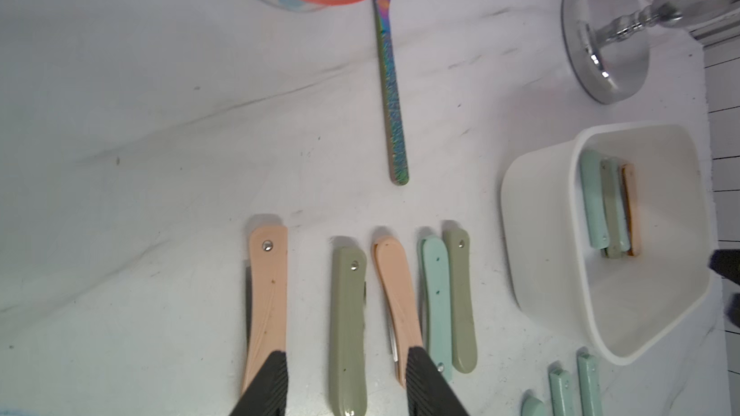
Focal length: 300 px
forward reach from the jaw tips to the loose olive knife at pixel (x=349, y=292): 7.7 cm.
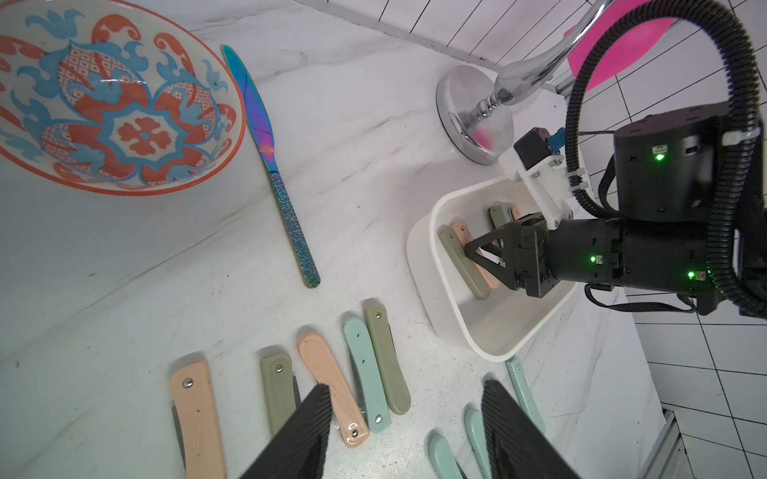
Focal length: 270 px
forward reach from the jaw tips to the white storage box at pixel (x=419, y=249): 17.4 cm.
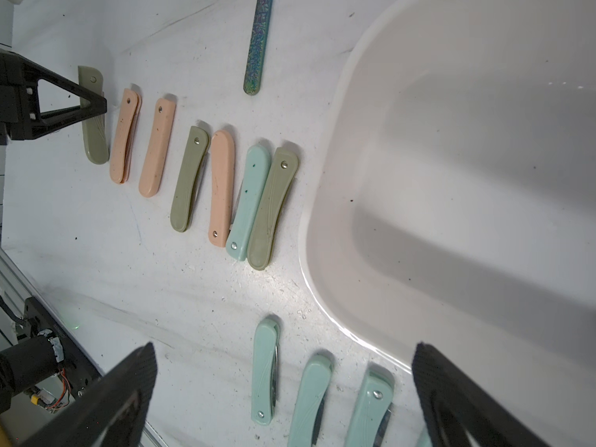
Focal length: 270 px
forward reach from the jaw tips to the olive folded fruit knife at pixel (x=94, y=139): 25.3 cm.
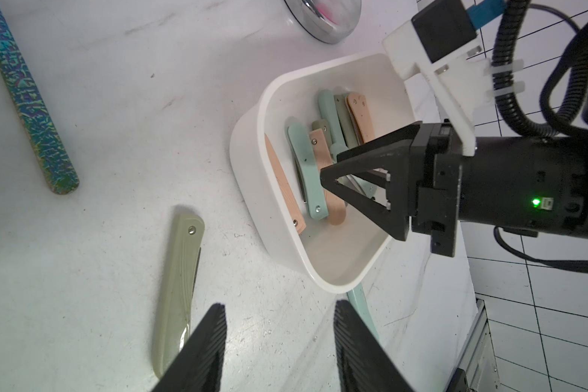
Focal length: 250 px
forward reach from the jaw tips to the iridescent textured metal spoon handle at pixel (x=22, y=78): 8.2 cm.
